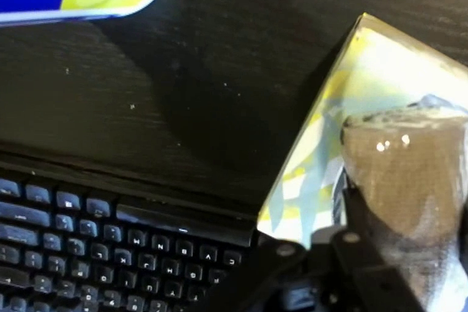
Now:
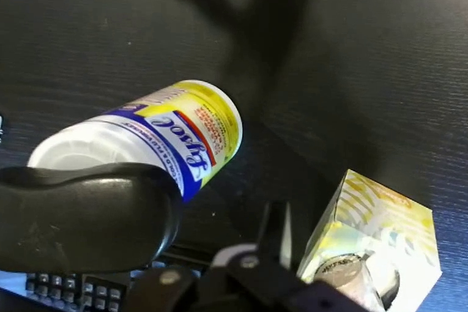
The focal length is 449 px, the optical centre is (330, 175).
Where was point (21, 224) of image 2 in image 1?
out of view
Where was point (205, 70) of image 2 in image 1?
out of view
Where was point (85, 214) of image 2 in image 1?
out of view
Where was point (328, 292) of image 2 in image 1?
on the gripper
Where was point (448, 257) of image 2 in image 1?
out of view
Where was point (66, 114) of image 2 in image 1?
out of view
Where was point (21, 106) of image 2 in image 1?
out of view
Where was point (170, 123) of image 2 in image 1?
out of view
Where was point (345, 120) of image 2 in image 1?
out of view
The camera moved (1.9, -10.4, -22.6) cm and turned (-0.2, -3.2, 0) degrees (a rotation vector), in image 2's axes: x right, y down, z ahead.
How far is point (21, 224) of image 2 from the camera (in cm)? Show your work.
Match in image 1: out of view, so can't triangulate
Depth by eye ≈ 29.7 cm
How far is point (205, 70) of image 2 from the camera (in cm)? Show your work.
Match in image 1: out of view, so can't triangulate
Depth by eye ≈ 51.0 cm
